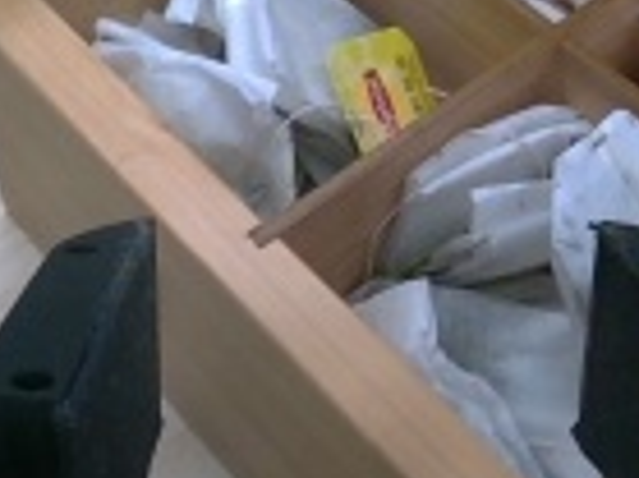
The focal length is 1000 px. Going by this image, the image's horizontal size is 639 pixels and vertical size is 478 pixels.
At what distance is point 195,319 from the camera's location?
16.9cm

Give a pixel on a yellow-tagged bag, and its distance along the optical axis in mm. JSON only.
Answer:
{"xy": [379, 89], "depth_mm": 190}

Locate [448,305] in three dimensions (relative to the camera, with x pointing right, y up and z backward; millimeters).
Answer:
(21, -11, -168)

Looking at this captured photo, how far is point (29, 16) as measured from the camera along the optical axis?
0.176 meters

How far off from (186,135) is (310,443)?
56 mm

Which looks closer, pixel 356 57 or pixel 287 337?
pixel 287 337

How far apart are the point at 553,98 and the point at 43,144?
95 millimetres

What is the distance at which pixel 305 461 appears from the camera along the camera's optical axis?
6.47 inches

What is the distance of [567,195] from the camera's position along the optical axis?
6.51 inches

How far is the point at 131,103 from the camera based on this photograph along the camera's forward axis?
16.6 centimetres

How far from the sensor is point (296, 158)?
0.599ft

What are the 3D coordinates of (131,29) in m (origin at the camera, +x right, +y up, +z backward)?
(-0.034, 0.037, -0.178)

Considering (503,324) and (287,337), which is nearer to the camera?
(287,337)

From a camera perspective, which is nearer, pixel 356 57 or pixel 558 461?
pixel 558 461

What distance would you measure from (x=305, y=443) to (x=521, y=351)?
1.52 inches

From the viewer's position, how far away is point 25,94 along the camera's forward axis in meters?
0.176

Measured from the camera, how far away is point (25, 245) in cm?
23.7
